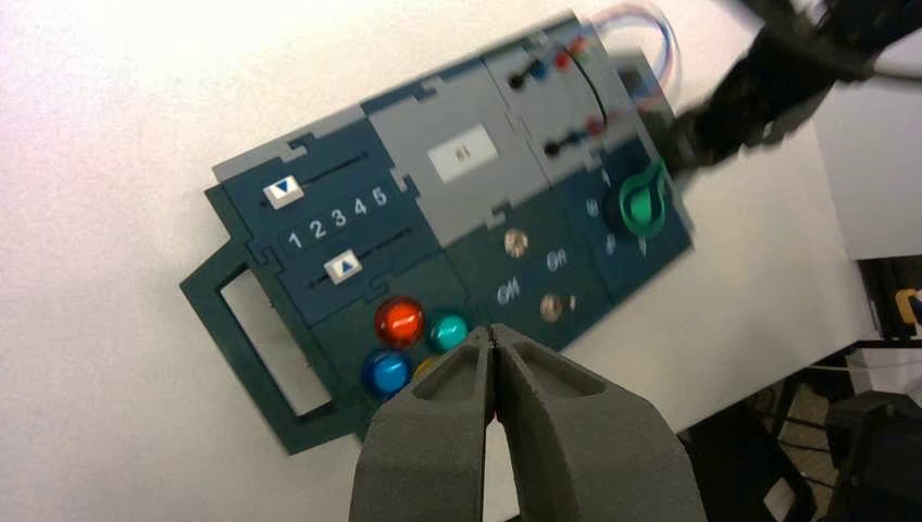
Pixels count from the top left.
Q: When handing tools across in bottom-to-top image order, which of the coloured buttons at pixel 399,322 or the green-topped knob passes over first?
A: The coloured buttons
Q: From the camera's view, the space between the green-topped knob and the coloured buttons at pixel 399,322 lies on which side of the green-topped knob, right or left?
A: Left
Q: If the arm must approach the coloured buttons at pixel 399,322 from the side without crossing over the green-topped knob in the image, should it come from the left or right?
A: Left
